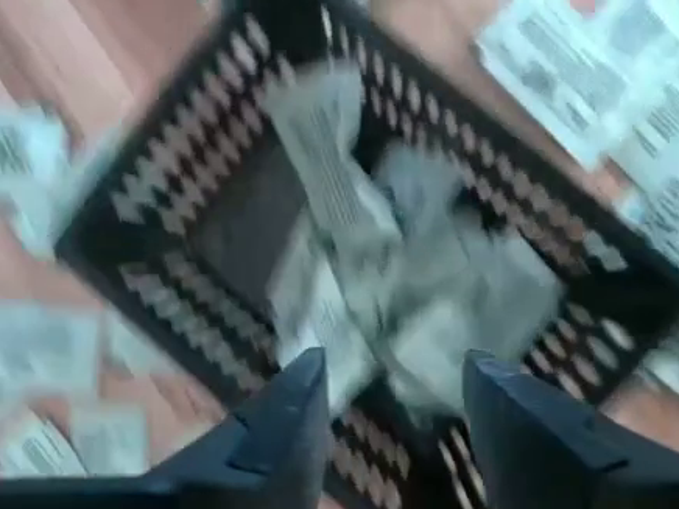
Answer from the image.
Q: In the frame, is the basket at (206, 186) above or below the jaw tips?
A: Above.
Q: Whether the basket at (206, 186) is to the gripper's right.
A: No.
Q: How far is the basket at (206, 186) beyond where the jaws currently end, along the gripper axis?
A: Roughly 94 mm.
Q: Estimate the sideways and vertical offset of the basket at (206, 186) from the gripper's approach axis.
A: 66 mm left, then 23 mm up.
